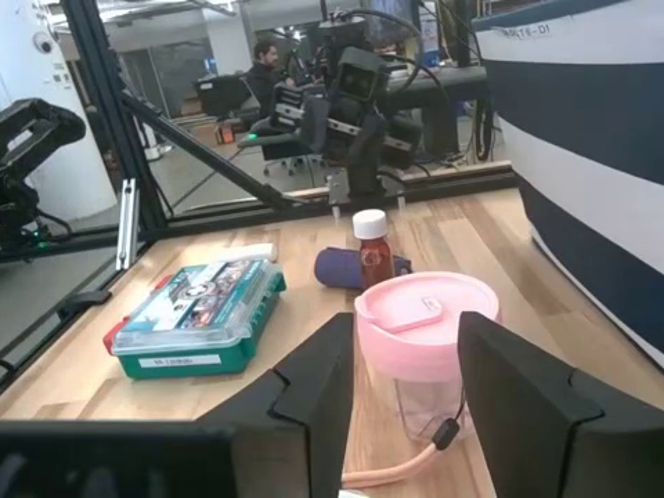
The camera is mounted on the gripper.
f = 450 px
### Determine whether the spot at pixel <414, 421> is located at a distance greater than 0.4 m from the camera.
no

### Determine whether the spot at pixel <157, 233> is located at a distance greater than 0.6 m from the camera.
yes

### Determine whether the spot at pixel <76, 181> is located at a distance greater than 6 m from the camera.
no

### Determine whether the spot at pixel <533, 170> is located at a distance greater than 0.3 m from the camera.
yes

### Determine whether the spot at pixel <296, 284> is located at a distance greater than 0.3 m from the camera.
yes

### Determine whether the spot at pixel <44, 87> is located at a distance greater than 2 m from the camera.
yes

